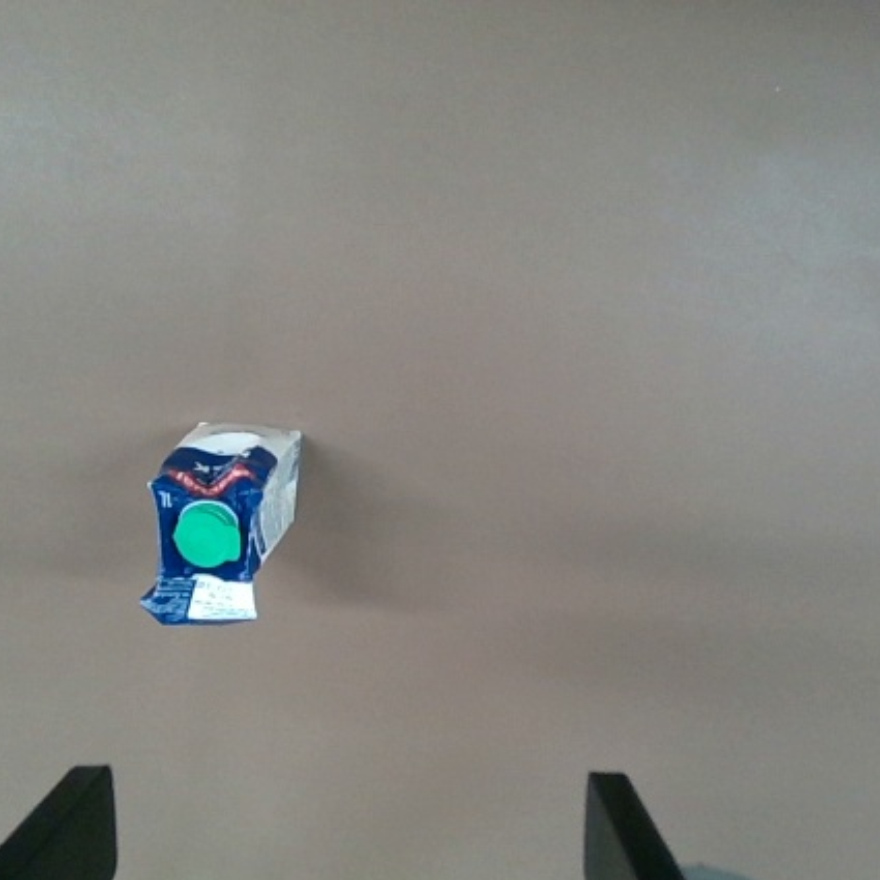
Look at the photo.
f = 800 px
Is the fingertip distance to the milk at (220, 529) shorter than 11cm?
no
